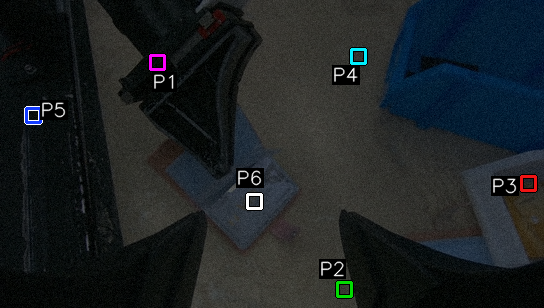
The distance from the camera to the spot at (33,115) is 376 mm.
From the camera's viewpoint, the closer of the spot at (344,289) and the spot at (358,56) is the spot at (344,289).
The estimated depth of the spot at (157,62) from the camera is 186 mm.
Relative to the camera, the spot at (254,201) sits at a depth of 307 mm.
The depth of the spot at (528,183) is 340 mm.
